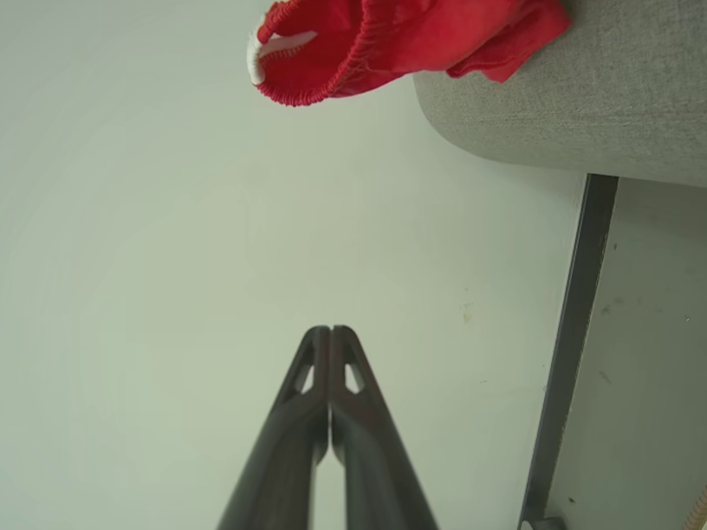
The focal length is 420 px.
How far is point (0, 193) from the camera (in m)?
0.48
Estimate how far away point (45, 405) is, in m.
0.61
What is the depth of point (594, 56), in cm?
17.6
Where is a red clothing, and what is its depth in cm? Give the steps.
Pixel: (407, 24)
Endpoints: (252, 44), (547, 44)
Size in the image = 547 − 252 = 295 px
Physical size ≈ 13.2 cm
Depth = focal length × physical size ÷ size in the image = 420 × 13.2 ÷ 295 = 18.8 cm
